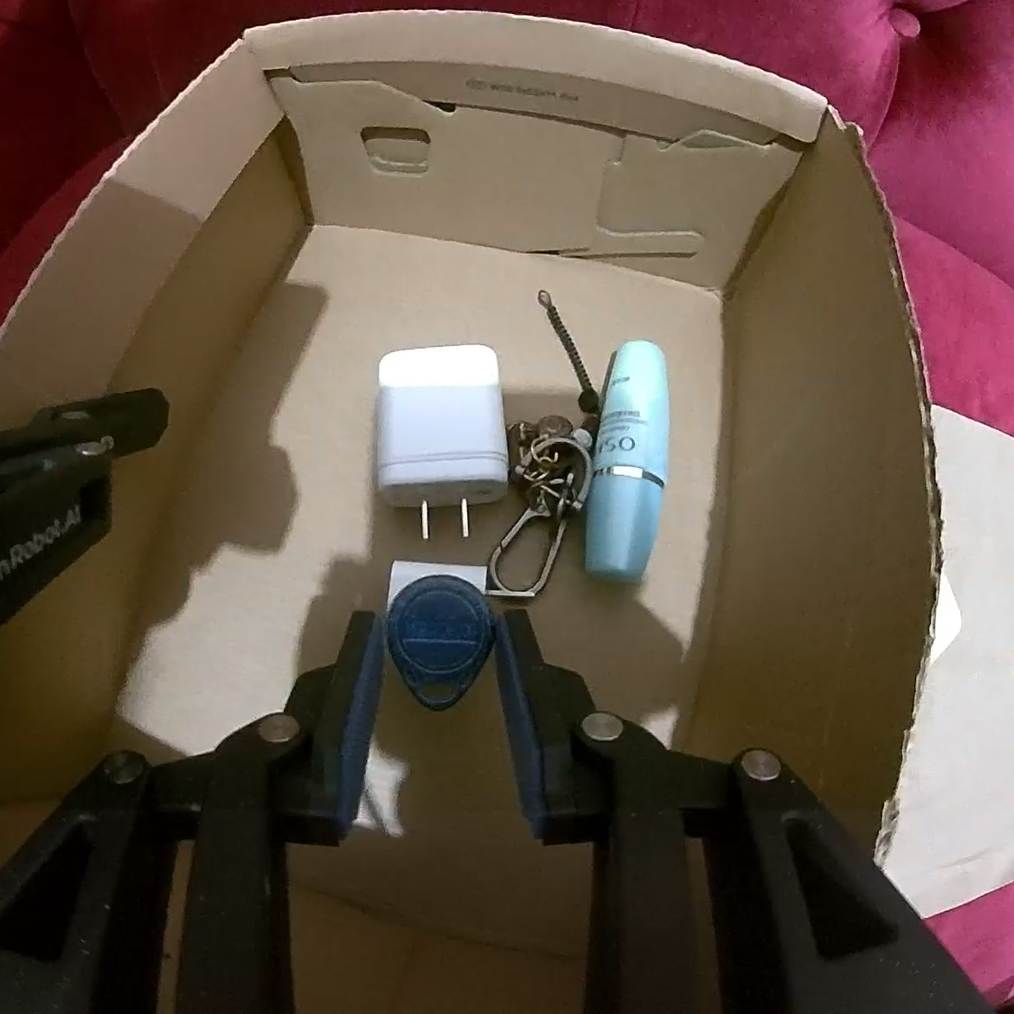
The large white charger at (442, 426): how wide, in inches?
Approx. 1.7 in.
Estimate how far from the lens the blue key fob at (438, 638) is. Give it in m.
Approx. 0.125 m.
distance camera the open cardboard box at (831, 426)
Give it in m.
Approx. 0.113 m.
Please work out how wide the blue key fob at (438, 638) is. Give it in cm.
Approx. 2.8 cm.
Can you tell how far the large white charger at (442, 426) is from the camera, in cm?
Approx. 17.3 cm.
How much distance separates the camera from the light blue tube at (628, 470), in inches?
Approx. 6.5 in.
